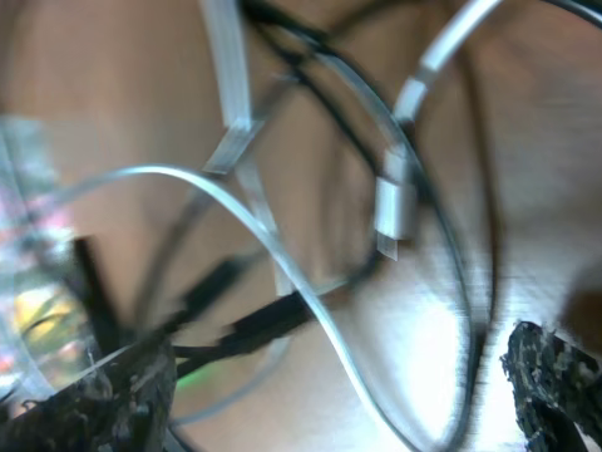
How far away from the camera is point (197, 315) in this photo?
269 mm

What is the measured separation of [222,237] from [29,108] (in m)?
0.598

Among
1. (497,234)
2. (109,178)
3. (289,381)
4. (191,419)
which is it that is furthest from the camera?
(109,178)

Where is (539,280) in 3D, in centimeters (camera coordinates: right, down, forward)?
(5.9, 1.4, 9.7)

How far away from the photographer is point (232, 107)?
0.657ft

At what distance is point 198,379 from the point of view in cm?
28.6

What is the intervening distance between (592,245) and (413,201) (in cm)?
5.0

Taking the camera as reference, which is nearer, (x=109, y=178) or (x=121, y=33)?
(x=121, y=33)

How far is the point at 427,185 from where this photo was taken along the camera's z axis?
0.119 meters

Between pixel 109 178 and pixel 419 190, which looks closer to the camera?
pixel 419 190

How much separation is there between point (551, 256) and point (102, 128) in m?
0.391

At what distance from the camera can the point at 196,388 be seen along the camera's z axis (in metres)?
0.293

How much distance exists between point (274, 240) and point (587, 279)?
12.7cm

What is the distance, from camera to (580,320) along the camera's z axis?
0.298 ft

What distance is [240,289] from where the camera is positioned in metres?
0.220

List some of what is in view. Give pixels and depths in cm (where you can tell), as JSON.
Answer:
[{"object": "white cable", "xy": [311, 301]}, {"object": "white plug", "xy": [394, 207], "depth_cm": 13.0}]

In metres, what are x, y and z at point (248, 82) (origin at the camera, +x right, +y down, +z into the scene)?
(-0.023, -0.065, 0.186)

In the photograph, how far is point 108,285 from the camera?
44.7 cm
